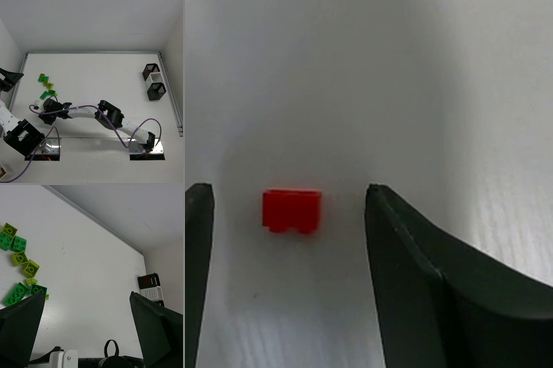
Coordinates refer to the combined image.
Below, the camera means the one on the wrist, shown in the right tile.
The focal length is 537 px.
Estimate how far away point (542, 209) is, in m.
0.143
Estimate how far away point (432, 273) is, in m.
0.084
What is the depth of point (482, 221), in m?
0.146
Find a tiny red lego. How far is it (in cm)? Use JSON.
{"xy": [293, 209], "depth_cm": 15.1}
